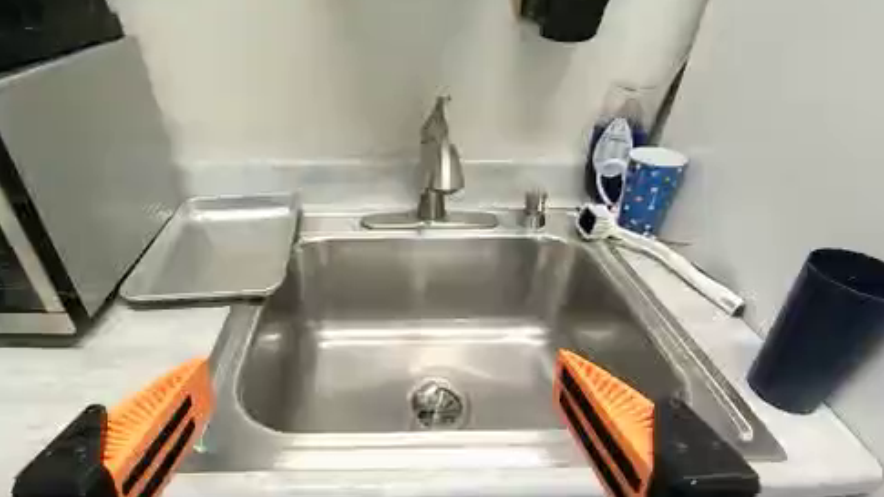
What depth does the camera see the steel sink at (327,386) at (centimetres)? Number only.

77.3

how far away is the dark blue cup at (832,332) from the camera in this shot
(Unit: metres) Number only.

0.412

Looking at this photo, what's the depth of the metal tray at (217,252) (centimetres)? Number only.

76.7

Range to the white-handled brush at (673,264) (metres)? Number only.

0.685

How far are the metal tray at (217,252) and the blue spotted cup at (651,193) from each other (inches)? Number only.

29.3

